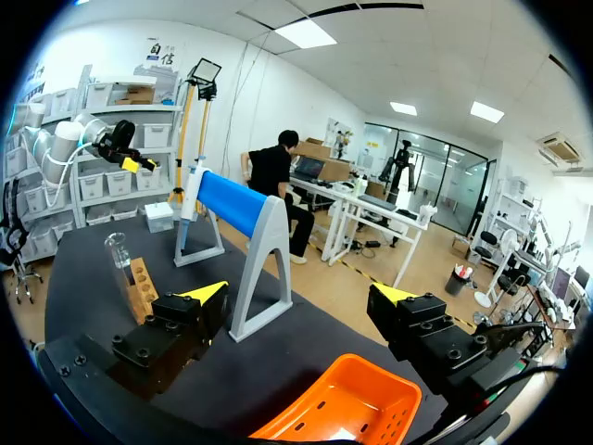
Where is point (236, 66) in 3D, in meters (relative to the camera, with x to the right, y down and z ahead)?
(-0.894, -2.109, 2.038)

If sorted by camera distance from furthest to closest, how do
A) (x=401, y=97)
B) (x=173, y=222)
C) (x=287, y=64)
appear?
1. (x=401, y=97)
2. (x=287, y=64)
3. (x=173, y=222)

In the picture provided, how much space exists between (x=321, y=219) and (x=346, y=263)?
124.7 cm

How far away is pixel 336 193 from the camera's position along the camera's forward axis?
1791 mm

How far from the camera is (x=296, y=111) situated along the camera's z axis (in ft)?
10.768

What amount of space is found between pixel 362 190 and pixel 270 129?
1981 mm

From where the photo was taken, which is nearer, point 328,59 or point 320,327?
point 320,327

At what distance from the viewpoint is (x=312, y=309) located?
1.407 ft

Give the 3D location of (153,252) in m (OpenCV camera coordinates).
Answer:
(-0.454, 0.111, 0.471)

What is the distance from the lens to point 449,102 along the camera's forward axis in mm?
2251

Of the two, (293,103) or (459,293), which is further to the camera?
(293,103)

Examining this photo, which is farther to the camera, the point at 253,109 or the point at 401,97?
the point at 401,97

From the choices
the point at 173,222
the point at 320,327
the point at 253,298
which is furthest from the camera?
the point at 173,222

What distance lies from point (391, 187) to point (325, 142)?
2126 millimetres

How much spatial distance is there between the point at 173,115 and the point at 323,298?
99.20 inches

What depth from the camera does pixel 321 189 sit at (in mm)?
1862

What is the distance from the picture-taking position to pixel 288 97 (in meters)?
2.996

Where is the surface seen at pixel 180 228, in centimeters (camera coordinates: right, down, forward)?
(-31.4, 3.1, 44.1)

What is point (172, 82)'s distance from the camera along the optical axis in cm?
152.5

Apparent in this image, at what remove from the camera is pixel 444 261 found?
2438mm

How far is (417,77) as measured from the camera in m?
1.999

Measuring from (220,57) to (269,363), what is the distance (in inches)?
118.65

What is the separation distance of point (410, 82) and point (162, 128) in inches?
138.88
